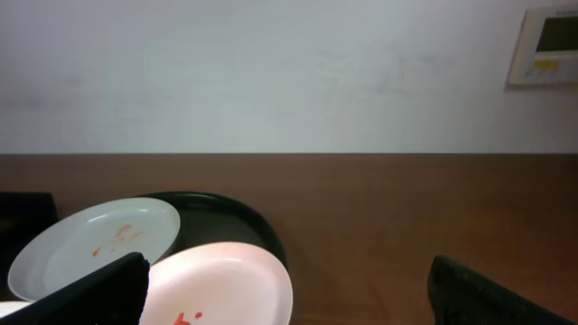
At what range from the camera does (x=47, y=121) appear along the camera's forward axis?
69.6 cm

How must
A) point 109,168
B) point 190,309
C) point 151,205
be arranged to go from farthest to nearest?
point 109,168
point 151,205
point 190,309

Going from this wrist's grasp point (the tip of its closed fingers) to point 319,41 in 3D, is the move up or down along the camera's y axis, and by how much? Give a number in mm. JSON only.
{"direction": "up", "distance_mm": 265}

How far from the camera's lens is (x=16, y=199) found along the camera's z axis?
453 millimetres

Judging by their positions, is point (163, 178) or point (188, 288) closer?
point (188, 288)

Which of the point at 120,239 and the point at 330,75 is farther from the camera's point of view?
the point at 330,75

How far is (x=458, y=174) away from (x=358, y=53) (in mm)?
291

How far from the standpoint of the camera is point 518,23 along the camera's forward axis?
50.8 cm

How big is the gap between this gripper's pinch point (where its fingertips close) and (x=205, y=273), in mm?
253

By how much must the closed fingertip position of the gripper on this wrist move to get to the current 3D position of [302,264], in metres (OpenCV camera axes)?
(0.019, 0.088, 0.257)

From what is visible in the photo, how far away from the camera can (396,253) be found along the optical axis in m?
0.36

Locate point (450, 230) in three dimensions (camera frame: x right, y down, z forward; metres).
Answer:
(0.220, 0.093, 0.391)

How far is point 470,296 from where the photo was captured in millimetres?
73

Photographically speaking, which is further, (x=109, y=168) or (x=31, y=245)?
(x=109, y=168)

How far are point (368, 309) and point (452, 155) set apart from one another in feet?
1.43

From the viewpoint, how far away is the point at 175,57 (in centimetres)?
60.2

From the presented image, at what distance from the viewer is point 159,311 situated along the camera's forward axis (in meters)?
0.29

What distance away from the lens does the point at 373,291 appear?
310mm

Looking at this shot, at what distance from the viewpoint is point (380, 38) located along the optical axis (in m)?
0.55

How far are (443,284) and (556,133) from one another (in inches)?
27.31

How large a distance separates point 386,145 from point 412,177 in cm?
12.0

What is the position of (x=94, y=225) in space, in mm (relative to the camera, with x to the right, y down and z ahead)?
(-286, 95, 433)

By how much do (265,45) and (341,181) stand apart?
0.995ft

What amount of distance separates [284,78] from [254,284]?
0.42 meters

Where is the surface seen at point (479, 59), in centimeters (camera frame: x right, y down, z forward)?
(35.8, -19.1, 53.9)

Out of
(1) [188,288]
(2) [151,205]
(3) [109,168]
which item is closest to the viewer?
(1) [188,288]

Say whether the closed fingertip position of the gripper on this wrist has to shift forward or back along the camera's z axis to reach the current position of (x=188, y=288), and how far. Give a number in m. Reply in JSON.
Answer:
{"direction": "forward", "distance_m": 0.208}
